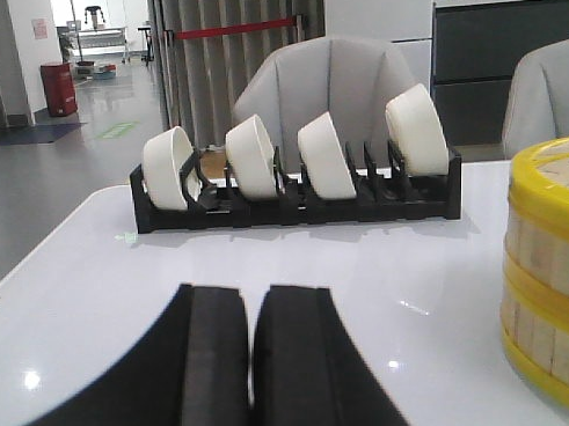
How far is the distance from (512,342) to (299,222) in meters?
0.33

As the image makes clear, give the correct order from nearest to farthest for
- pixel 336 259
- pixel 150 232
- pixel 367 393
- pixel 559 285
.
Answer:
pixel 367 393 < pixel 559 285 < pixel 336 259 < pixel 150 232

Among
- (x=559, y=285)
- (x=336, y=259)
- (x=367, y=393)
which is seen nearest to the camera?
(x=367, y=393)

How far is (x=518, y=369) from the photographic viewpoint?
1.400 ft

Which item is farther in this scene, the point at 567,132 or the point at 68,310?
the point at 567,132

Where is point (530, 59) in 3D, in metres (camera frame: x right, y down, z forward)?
(0.459, -0.288, 1.095)

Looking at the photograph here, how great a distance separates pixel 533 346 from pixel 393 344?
0.10 meters

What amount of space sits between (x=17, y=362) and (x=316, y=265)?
0.30m

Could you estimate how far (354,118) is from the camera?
1559 millimetres

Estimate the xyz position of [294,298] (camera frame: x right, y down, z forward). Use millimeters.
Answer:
(2, 17, 112)

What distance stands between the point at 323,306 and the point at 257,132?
648mm

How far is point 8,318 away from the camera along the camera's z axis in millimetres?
542

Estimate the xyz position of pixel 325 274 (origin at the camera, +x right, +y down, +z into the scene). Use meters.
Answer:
(0.042, 0.064, 0.590)

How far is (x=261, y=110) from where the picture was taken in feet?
5.06

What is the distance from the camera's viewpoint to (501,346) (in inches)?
17.98

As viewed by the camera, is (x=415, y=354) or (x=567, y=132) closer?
(x=415, y=354)

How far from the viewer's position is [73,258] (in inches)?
26.22

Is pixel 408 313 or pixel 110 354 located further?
pixel 408 313

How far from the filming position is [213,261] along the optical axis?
2.086 feet

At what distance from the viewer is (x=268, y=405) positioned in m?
0.08

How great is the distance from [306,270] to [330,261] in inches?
1.30

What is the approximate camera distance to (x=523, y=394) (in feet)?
1.32

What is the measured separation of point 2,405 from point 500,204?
60.2 centimetres
